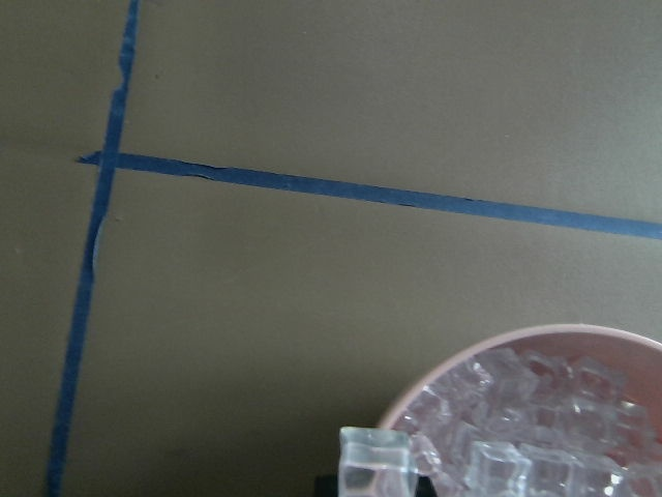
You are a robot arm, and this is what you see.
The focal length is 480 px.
Question: I want to know how far the spot at pixel x=185, y=104 is from the camera. [centimetres]
Answer: 30.9 cm

Question: what is distance of the spot at pixel x=380, y=135 to the camera
[centimetres]
Answer: 30.9 cm

Question: How far is the spot at pixel x=11, y=398 from where the picture was taken (centimetres)?
Answer: 28.8 cm

Question: Checking: how far is the spot at pixel x=528, y=90 from my camera right now (centimetres)?
Answer: 31.5 cm

Question: camera to the spot at pixel x=333, y=382 distance pls
[centimetres]
Answer: 29.3 cm

Question: What's the camera depth reading for the spot at pixel x=565, y=205 (centimetres)?
Answer: 30.7 cm

